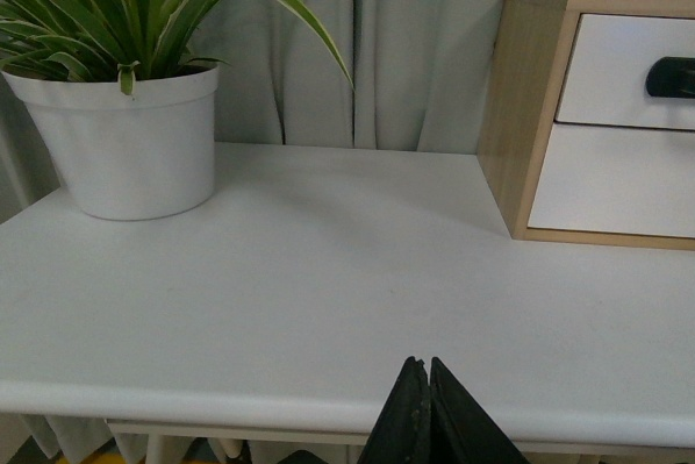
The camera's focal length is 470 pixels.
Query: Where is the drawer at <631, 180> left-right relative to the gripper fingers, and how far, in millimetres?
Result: right 221 mm
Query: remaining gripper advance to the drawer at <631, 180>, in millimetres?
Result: around 321 mm
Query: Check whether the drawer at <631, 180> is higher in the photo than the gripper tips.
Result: yes
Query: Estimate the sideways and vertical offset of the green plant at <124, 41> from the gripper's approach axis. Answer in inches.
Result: left 8.5 in, then up 2.0 in
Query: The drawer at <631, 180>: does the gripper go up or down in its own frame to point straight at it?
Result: down
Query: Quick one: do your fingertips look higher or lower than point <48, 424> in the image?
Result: higher
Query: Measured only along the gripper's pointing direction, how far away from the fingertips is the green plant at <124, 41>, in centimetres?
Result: around 35.6 cm
